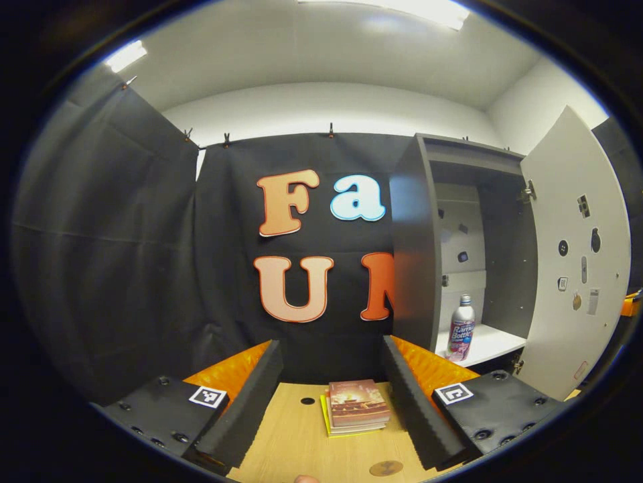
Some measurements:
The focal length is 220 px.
1. Is the surface at (410, 364) farther from the camera than the grey cabinet seen at (414, 267)?
No
2. Estimate how far from the lens the silver bottle seen at (461, 329) is.
409 millimeters
3. Distance of the white shelf seen at (491, 342) from the lens?
427 millimeters
4. Distance of the surface at (260, 329) from the lens?
905 millimeters
